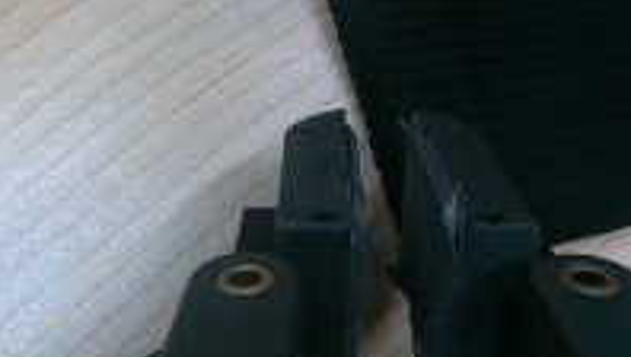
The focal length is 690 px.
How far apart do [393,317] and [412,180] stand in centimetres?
3.1

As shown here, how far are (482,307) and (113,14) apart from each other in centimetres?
9.1

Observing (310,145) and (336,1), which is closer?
(310,145)

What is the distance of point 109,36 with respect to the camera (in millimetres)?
129

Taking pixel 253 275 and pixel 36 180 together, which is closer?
pixel 253 275

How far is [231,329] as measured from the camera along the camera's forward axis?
2.47 inches

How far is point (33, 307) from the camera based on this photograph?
0.111 m

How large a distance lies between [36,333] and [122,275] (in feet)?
0.051

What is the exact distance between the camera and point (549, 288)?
0.066m

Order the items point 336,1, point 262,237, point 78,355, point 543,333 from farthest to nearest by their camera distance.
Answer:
point 336,1 → point 78,355 → point 262,237 → point 543,333

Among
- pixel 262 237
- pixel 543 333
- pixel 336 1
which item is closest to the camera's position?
pixel 543 333

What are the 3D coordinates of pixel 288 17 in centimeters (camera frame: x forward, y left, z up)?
(13.1, 0.5, 3.1)

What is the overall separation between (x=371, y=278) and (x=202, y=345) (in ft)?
0.161

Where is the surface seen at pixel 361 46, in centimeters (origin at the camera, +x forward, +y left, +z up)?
(12.6, -0.8, 2.4)

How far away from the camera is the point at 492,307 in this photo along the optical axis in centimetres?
7.4

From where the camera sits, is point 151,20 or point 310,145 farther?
point 151,20

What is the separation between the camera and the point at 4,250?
0.114 m

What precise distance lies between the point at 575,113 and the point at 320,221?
0.070 meters

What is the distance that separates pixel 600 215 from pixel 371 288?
0.140 feet

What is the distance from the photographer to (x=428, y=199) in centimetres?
8.3

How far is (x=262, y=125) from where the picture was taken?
124 mm

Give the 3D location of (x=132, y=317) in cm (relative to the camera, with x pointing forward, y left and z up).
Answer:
(11.1, 2.9, -2.2)

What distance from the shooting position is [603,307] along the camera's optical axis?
0.064 m
